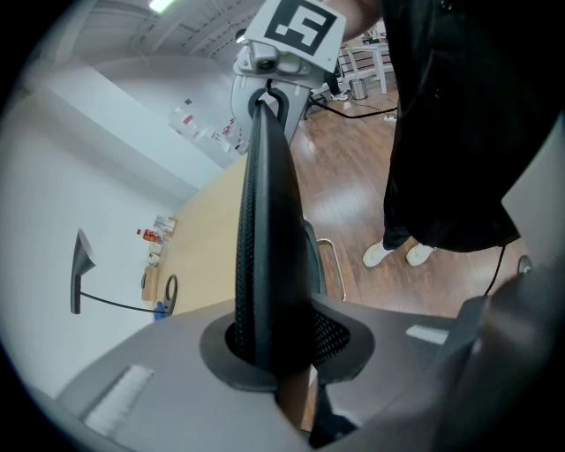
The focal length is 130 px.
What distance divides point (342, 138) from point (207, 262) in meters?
1.743

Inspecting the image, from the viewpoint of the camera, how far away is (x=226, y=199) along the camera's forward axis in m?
0.514

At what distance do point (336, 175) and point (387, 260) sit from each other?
866 mm

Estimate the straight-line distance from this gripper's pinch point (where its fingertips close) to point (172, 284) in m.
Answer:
0.741

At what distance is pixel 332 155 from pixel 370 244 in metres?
0.997

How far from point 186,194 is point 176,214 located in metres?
0.385

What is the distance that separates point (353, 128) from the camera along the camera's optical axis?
4.209 feet

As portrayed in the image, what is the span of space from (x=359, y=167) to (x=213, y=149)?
70.77 inches

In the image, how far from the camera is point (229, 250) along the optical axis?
0.392m

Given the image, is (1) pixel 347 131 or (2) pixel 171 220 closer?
(2) pixel 171 220

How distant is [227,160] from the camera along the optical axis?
1.746m

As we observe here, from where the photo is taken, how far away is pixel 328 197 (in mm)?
1145

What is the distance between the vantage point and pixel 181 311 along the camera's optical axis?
424 millimetres

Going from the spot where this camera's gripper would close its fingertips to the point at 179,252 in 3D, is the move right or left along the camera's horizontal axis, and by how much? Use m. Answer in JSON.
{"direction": "left", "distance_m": 0.544}

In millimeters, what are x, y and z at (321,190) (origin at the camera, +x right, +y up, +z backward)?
(380, 329, -1210)

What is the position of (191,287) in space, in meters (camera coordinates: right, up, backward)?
(-0.358, -0.248, -0.437)

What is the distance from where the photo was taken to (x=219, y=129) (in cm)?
224.4

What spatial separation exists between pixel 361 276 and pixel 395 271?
0.239 m

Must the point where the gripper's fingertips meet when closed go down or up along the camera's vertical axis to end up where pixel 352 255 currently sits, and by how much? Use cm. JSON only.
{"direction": "down", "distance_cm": 17.1}

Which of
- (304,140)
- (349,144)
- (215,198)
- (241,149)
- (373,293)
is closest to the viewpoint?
(215,198)

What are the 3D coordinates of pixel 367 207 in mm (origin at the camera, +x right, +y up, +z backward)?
(680, 134, -941)

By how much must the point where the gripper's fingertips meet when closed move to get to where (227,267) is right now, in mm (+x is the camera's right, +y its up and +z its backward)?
(-171, -76, -261)

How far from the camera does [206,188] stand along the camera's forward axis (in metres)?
0.701

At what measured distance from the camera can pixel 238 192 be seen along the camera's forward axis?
0.486 metres

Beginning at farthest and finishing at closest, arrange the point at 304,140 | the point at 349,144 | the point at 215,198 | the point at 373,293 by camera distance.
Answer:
the point at 304,140 → the point at 349,144 → the point at 373,293 → the point at 215,198

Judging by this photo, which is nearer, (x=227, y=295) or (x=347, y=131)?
(x=227, y=295)
